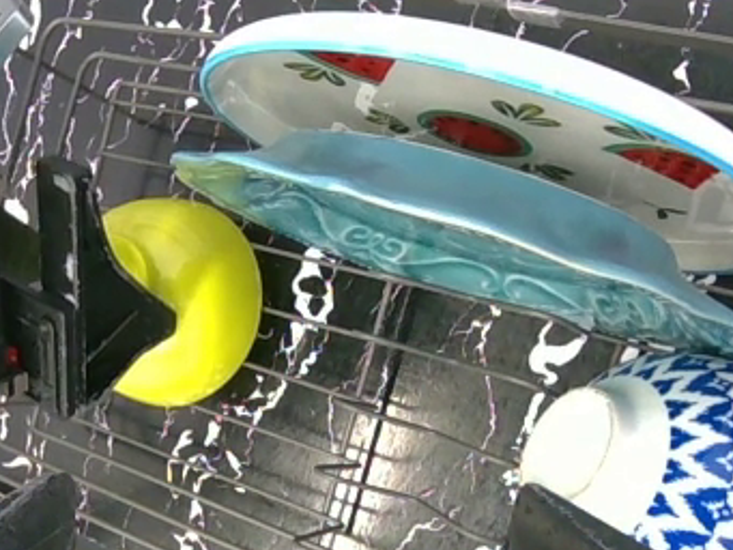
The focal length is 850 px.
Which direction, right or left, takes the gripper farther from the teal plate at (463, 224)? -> Left.
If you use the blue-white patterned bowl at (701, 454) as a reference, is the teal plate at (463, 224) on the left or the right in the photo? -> Left.
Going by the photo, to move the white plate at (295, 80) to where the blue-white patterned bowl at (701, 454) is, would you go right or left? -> Right.
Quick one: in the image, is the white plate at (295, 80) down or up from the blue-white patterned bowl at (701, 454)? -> Up.
